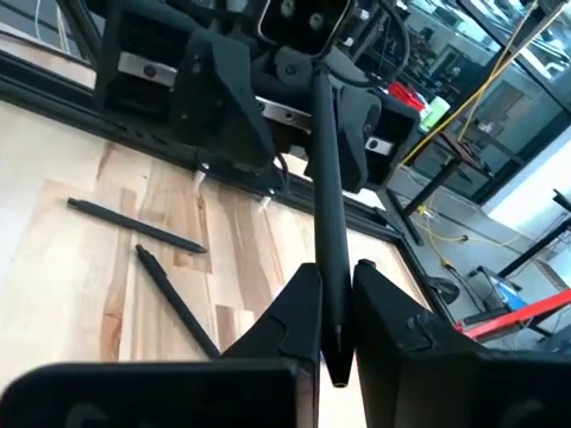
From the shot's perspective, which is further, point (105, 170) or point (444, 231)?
point (444, 231)

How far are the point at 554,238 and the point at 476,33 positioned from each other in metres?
2.148

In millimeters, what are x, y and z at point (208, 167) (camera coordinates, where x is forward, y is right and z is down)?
(546, -107, -66)

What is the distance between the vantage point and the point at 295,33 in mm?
221

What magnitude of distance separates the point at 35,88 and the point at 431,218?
12.863ft

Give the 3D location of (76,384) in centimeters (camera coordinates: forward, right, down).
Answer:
(3.5, -1.9, 1.5)

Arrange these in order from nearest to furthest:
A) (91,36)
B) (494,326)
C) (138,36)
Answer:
(138,36) → (91,36) → (494,326)

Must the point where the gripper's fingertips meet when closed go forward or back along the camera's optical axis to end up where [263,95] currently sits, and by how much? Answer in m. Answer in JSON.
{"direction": "forward", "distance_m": 0.085}

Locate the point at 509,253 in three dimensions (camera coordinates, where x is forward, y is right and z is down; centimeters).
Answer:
(468.9, 279.1, 49.5)

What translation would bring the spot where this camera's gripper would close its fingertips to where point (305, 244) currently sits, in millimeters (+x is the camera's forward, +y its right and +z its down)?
(463, 16, 26)

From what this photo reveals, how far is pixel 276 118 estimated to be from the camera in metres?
0.191

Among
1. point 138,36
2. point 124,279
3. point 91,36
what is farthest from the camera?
point 91,36

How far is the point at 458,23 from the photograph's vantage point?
147.82 inches

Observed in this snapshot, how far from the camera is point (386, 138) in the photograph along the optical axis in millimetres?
224

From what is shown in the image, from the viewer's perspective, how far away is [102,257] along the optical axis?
1.176 ft

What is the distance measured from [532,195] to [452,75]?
2249 mm

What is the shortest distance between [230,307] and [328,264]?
1.041ft

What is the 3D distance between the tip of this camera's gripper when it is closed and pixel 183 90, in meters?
0.126

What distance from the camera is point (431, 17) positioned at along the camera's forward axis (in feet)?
12.314

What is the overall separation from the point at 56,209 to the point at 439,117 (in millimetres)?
2552

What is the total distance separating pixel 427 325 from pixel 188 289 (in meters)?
0.346

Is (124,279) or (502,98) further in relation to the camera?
(502,98)

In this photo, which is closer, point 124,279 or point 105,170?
point 124,279

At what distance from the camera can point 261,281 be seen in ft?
1.505

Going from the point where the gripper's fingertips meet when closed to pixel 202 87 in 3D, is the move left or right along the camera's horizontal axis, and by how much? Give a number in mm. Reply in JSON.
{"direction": "left", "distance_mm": 52}

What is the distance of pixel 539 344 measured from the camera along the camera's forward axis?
2.917 meters

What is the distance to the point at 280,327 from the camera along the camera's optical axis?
6.9 centimetres
